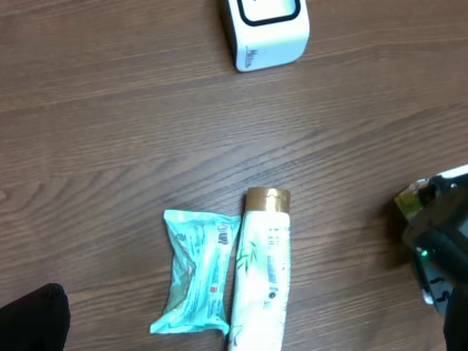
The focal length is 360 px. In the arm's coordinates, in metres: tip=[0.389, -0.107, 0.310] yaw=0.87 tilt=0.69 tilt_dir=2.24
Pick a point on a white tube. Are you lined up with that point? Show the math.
White tube: at (263, 270)
Spot straight below the gripper: (204, 271)
Offset right in the image ≈ 0.059 m
Offset up in the image ≈ 0.001 m
Image right, in the arm's axes = (cos(yaw), sin(yaw)) = (cos(0.87), sin(0.87)) = (0.645, 0.764)
Image up, in the arm's axes = (-sin(yaw), cos(yaw)) = (-0.764, 0.645)
Move = offset right × image right + offset up × image up = 0.059 × (0.645, 0.764) + 0.001 × (-0.764, 0.645) = (0.037, 0.046) m
Target = tip + move = (0.389, -0.107) + (0.037, 0.046) = (0.426, -0.061) m
Distance to move = √(0.037² + 0.046²) = 0.059 m
Lined up (within 0.02 m)? 0.059 ≥ 0.02, so no
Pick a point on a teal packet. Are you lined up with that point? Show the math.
Teal packet: at (201, 231)
Spot straight below the gripper: (204, 271)
Offset right in the image ≈ -0.005 m
Offset up in the image ≈ 0.040 m
Image right, in the arm's axes = (cos(yaw), sin(yaw)) = (cos(0.87), sin(0.87)) = (0.645, 0.764)
Image up, in the arm's axes = (-sin(yaw), cos(yaw)) = (-0.764, 0.645)
Move = offset right × image right + offset up × image up = -0.005 × (0.645, 0.764) + 0.040 × (-0.764, 0.645) = (-0.034, 0.022) m
Target = tip + move = (0.389, -0.107) + (-0.034, 0.022) = (0.355, -0.085) m
Distance to move = √((-0.034)² + 0.022²) = 0.040 m
Lined up (within 0.02 m)? 0.040 ≥ 0.02, so no
